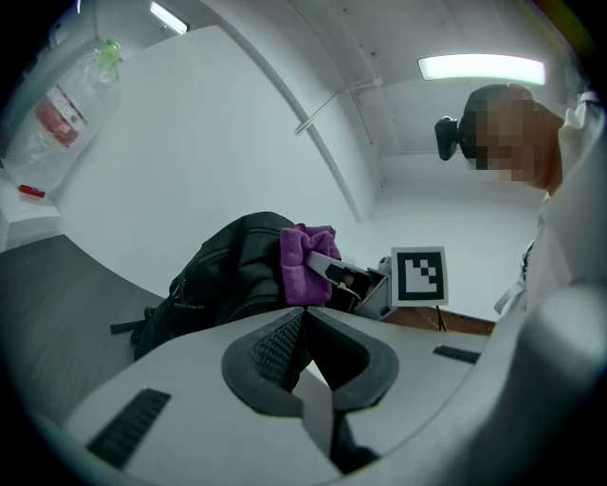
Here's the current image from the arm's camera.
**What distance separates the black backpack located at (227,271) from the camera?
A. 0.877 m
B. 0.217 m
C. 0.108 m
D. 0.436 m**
B. 0.217 m

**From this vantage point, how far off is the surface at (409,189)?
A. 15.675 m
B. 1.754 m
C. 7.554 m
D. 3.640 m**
B. 1.754 m

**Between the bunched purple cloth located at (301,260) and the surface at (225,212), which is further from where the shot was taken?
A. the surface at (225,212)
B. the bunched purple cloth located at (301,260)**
A. the surface at (225,212)

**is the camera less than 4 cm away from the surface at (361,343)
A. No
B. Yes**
A. No

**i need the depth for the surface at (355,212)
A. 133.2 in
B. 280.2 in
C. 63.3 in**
C. 63.3 in

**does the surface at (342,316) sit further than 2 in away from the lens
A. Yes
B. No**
A. Yes

